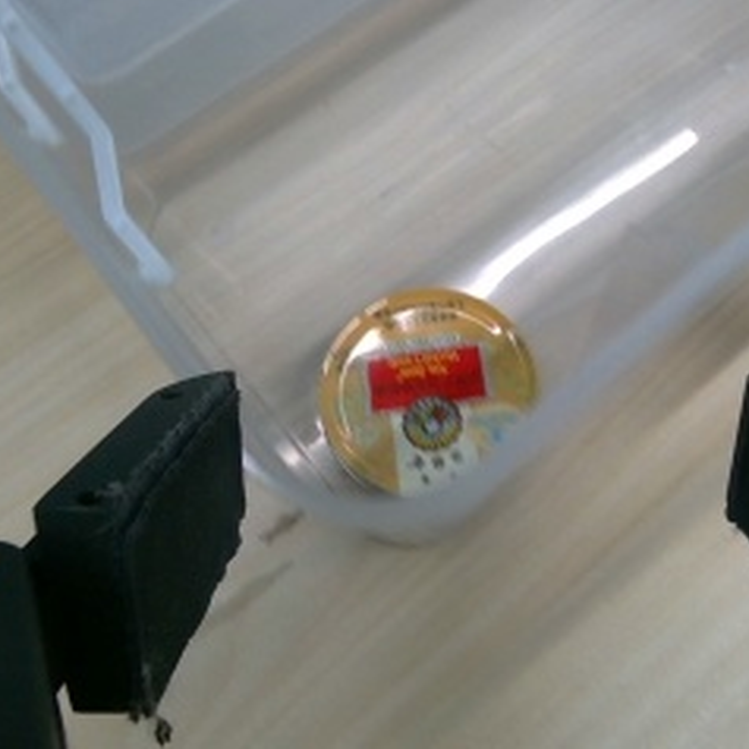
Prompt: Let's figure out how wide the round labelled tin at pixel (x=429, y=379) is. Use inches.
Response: Somewhere near 2.7in.

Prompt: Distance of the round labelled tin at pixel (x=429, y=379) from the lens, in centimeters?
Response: About 21.5cm.

